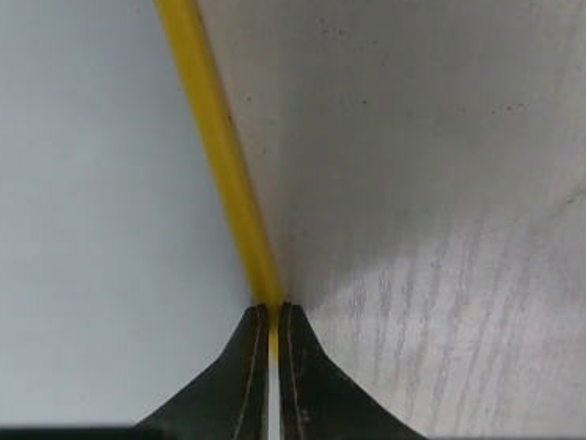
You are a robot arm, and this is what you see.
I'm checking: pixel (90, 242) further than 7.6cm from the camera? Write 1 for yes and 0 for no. 1
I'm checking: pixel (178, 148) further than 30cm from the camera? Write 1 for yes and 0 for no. 0
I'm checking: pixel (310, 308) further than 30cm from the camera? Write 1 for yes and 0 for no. 0
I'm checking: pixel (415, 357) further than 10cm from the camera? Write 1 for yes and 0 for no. 1
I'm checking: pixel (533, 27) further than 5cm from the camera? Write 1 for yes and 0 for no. 1
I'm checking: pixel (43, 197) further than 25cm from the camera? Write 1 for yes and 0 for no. 0
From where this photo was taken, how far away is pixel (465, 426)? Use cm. 16.5
